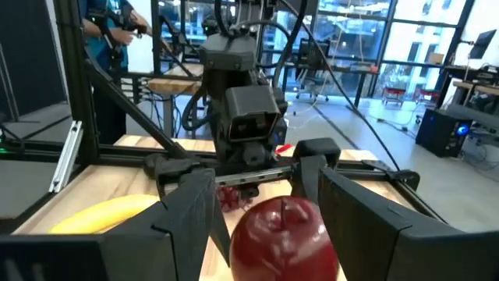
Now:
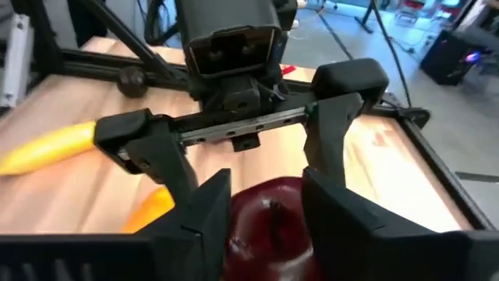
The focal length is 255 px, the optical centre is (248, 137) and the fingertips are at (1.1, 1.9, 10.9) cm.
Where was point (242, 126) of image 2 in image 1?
[250, 175]
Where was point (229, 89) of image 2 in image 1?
[247, 147]
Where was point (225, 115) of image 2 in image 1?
[240, 167]
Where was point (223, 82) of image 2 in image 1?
[243, 144]
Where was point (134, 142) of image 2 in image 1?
[183, 175]
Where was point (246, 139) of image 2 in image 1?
[251, 188]
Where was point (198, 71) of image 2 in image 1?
[229, 137]
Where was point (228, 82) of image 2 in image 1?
[246, 144]
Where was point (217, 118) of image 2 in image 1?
[235, 169]
